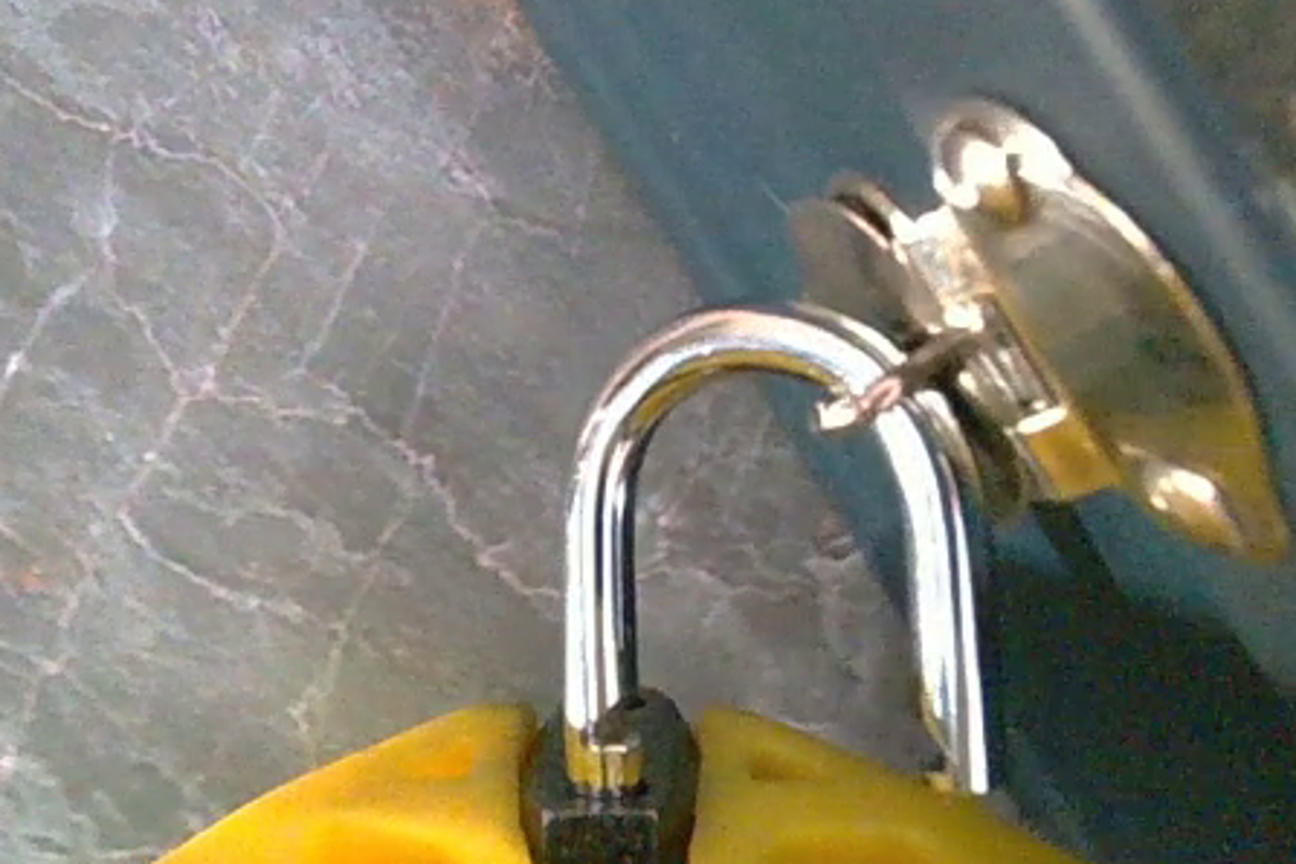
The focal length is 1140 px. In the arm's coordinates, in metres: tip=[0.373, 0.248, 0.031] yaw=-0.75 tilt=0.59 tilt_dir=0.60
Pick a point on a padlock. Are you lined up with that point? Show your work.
Padlock: at (616, 813)
Going straight down, the gripper lands at: (628, 767)
Error right in the picture ≈ -0.004 m
Error up in the picture ≈ 0.003 m
Picture right, in the arm's axes = (cos(yaw), sin(yaw)) = (cos(-0.75), sin(-0.75)) = (0.732, -0.682)
Picture up, in the arm's axes = (-sin(yaw), cos(yaw)) = (0.682, 0.732)
Move = error right * picture right + error up * picture up = -0.004 * (0.732, -0.682) + 0.003 * (0.682, 0.732) = (-0.001, 0.005) m
Target = tip + move = (0.373, 0.248) + (-0.001, 0.005) = (0.372, 0.253) m
Length of the move = sqrt((-0.001)^2 + 0.005^2) = 0.005 m
Lined up (within 0.02 m)? 0.005 < 0.02, so yes
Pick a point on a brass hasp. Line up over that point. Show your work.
Brass hasp: at (1077, 352)
Going straight down, the gripper lands at: (628, 767)
Error right in the picture ≈ 0.015 m
Error up in the picture ≈ 0.029 m
Picture right, in the arm's axes = (cos(yaw), sin(yaw)) = (cos(-0.75), sin(-0.75)) = (0.732, -0.682)
Picture up, in the arm's axes = (-sin(yaw), cos(yaw)) = (0.682, 0.732)
Move = error right * picture right + error up * picture up = 0.015 * (0.732, -0.682) + 0.029 * (0.682, 0.732) = (0.031, 0.011) m
Target = tip + move = (0.373, 0.248) + (0.031, 0.011) = (0.404, 0.259) m
Length of the move = sqrt(0.031^2 + 0.011^2) = 0.033 m
Already lined up (within 0.02 m)? 0.033 >= 0.02, so no
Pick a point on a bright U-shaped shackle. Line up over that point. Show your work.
Bright U-shaped shackle: at (769, 497)
Going straight down, the gripper lands at: (628, 767)
Error right in the picture ≈ 0.016 m
Error up in the picture ≈ 0.022 m
Picture right, in the arm's axes = (cos(yaw), sin(yaw)) = (cos(-0.75), sin(-0.75)) = (0.732, -0.682)
Picture up, in the arm's axes = (-sin(yaw), cos(yaw)) = (0.682, 0.732)
Move = error right * picture right + error up * picture up = 0.016 * (0.732, -0.682) + 0.022 * (0.682, 0.732) = (0.027, 0.005) m
Target = tip + move = (0.373, 0.248) + (0.027, 0.005) = (0.400, 0.253) m
Length of the move = sqrt(0.027^2 + 0.005^2) = 0.027 m
Already lined up (within 0.02 m)? 0.027 >= 0.02, so no
